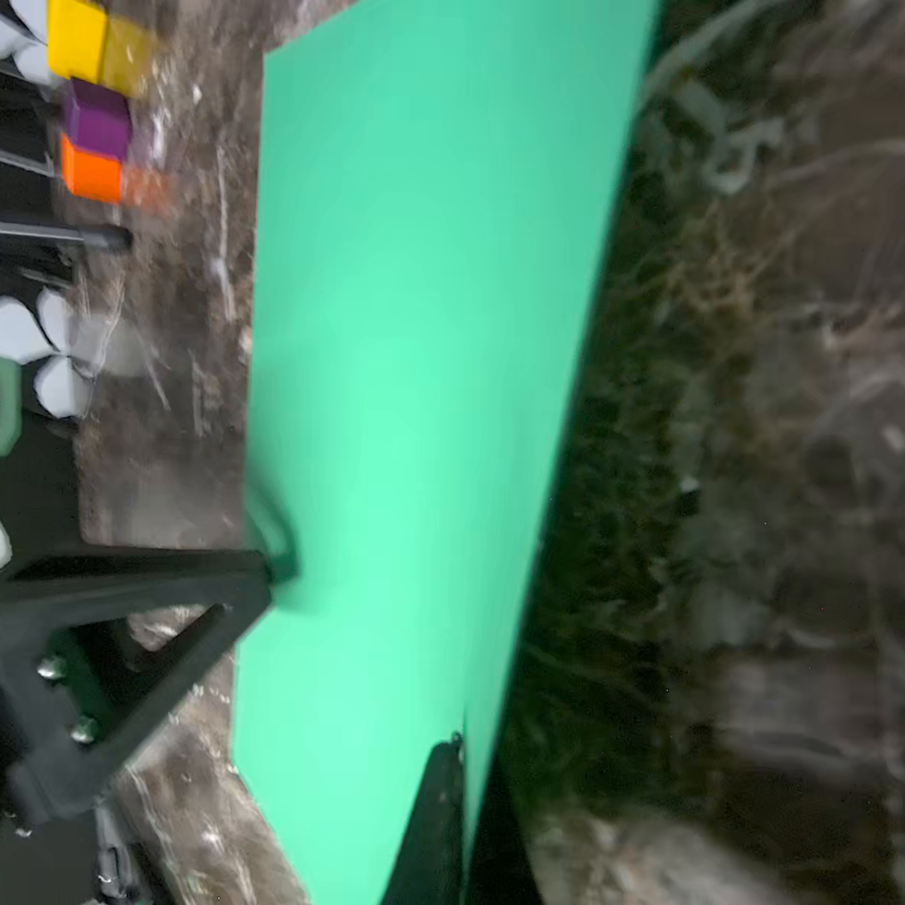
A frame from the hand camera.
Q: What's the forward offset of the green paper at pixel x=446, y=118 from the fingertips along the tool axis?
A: Looks like 6.9 centimeters.
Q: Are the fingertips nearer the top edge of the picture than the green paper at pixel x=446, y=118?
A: No.
